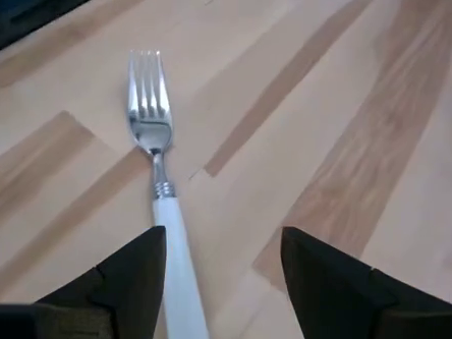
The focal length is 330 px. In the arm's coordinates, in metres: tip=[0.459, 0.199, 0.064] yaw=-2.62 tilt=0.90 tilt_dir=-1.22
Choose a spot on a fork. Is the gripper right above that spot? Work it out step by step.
Fork: pixel (150, 112)
Spot straight below the gripper: (192, 278)
Error right in the image ≈ -0.027 m
Error up in the image ≈ 0.089 m
Image right, in the arm's axes = (cos(yaw), sin(yaw)) = (cos(-2.62), sin(-2.62)) = (-0.867, -0.498)
Image up, in the arm's axes = (-sin(yaw), cos(yaw)) = (0.498, -0.867)
Move = error right · image right + error up · image up = -0.027 · (-0.867, -0.498) + 0.089 · (0.498, -0.867) = (0.068, -0.064) m
Goal = tip + move = (0.459, 0.199) + (0.068, -0.064) = (0.527, 0.135) m
Length of the move = √(0.068² + (-0.064)²) = 0.093 m
Lined up (within 0.02 m)? 0.093 ≥ 0.02, so no
